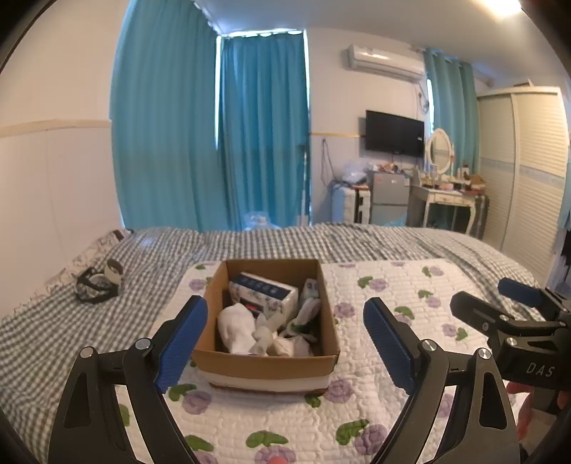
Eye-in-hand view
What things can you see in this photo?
An open box of items on a floral cloth, long curtains, a wall air conditioner, a dark screen, a table with a mirror, a pale wardrobe and black gripper parts.
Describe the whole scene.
An open brown box filled with mostly white items sits on a pale cloth printed with leaves and flowers, with a grey patterned cover around it. Behind it is a room with long curtains, an air conditioner high on the wall, a dark screen, and a table with a mirror. Black parts of a gripper reach in from the lower edges of the view.
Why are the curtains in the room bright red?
The curtains aren't red; they are blue-green.
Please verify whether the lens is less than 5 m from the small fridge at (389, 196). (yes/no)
Yes.
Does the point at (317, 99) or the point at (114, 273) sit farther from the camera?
point at (317, 99)
